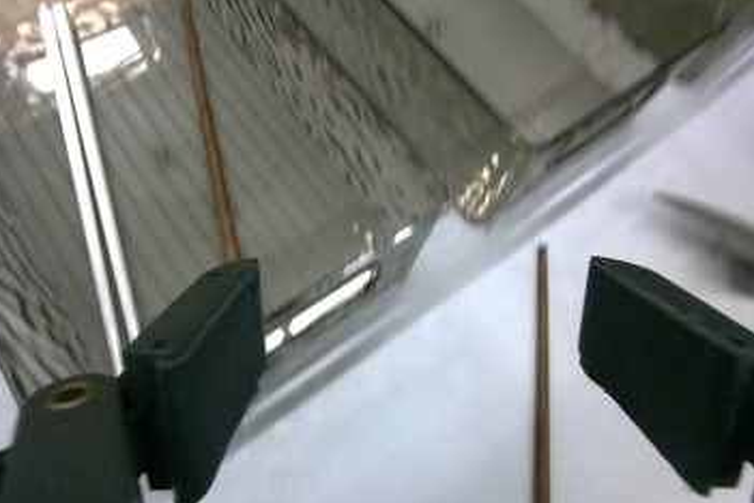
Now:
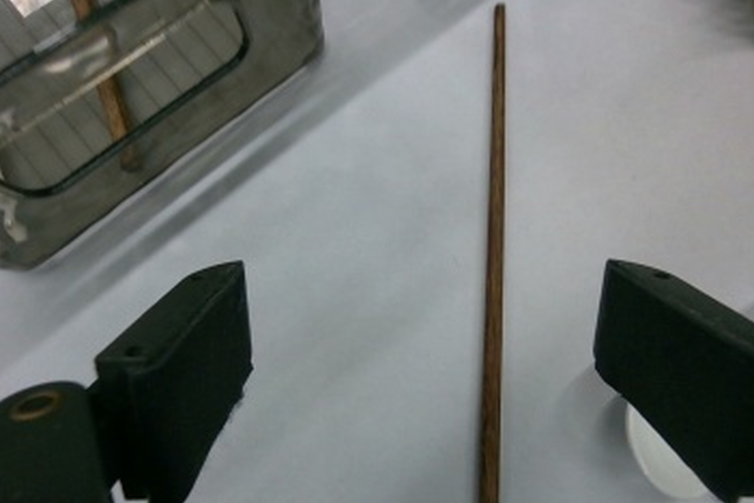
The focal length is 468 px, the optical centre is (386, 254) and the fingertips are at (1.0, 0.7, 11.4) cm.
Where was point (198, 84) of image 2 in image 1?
[335, 311]
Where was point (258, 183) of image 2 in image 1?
[352, 376]
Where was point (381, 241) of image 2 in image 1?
[449, 434]
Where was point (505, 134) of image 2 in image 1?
[548, 349]
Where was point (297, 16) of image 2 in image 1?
[407, 258]
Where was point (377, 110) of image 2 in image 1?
[449, 321]
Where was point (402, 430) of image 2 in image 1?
out of view
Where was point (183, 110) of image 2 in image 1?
[314, 331]
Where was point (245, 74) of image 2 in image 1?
[365, 298]
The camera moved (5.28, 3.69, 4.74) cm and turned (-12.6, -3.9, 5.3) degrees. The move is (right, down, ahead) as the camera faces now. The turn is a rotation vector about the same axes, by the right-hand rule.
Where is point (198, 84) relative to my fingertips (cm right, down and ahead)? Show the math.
In image 1: (335, 311)
Lens distortion: small
With the camera's turn undone = (335, 311) rotated by (12.6, 3.9, -5.3) degrees = (368, 211)
Parallax in x = 368 - 198 = 170 px
Pixels from centre = 368 - 386 = -18 px
Depth = (focal length * move right - pixels from centre * move ahead) / parallax = (468 * 5.28 - (-18) * 4.74) / 170 = (2471.04 - (-85.32)) / 170 = 2556.36 / 170 = 15.0 cm
Right of the camera = (x - centre x) * depth / focal length = (198 - 386) * 15.0 / 468 = -6.0 cm
Down from the camera = (y - centre y) * depth / focal length = (84 - 254) * 15.0 / 468 = -5.4 cm
Offset = (right, down, depth) - fingertips = (-6.0, -5.4, 15.0) - (1.0, 0.7, 11.4) = (-7.0, -6.1, 3.6) cm
If I closed now, would that point be between the fingertips? no
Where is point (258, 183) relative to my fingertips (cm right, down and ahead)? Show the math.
In image 1: (352, 376)
Lens distortion: small
With the camera's turn undone = (352, 376) rotated by (12.6, 3.9, -5.3) degrees = (391, 271)
Parallax in x = 391 - 258 = 133 px
Pixels from centre = 391 - 386 = 5 px
Depth = (focal length * move right - pixels from centre * move ahead) / parallax = (468 * 5.28 - 5 * 4.74) / 133 = (2471.04 - 23.7) / 133 = 2447.34 / 133 = 18.4 cm
Right of the camera = (x - centre x) * depth / focal length = (258 - 386) * 18.4 / 468 = -5.0 cm
Down from the camera = (y - centre y) * depth / focal length = (183 - 254) * 18.4 / 468 = -2.8 cm
Offset = (right, down, depth) - fingertips = (-5.0, -2.8, 18.4) - (1.0, 0.7, 11.4) = (-6.0, -3.5, 7.0) cm
If I closed now, would that point be between the fingertips? no
